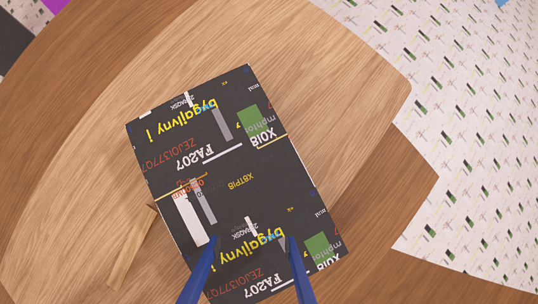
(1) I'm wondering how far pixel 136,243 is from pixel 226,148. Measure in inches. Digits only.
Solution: 6
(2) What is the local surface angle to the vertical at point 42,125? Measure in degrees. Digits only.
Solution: 90
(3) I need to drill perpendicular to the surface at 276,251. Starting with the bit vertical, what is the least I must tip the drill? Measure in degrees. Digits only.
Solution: 0
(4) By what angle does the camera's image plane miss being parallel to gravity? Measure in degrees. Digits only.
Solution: 80
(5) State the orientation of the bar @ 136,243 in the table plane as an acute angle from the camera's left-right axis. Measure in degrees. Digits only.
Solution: 60
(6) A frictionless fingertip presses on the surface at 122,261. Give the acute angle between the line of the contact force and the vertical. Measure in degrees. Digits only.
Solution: 0
